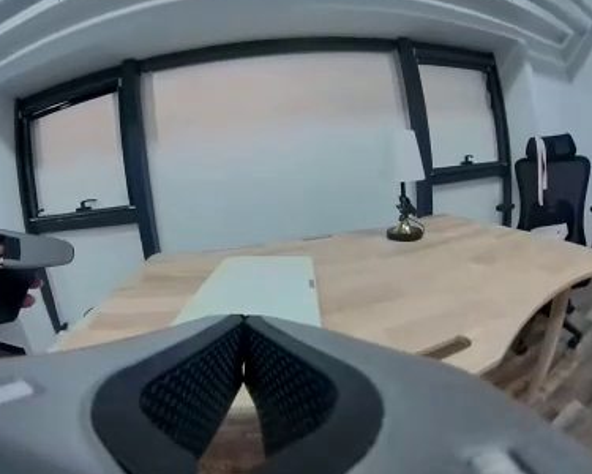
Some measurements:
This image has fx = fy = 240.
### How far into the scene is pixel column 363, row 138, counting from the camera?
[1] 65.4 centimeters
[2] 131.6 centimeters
[2] 131.6 centimeters

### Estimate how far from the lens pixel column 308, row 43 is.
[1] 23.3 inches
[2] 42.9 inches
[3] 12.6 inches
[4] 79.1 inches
[2] 42.9 inches

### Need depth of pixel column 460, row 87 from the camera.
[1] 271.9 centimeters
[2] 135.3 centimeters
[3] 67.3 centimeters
[2] 135.3 centimeters

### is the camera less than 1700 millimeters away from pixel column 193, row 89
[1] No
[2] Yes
[2] Yes

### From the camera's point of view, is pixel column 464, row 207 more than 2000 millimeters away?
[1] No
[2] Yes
[1] No

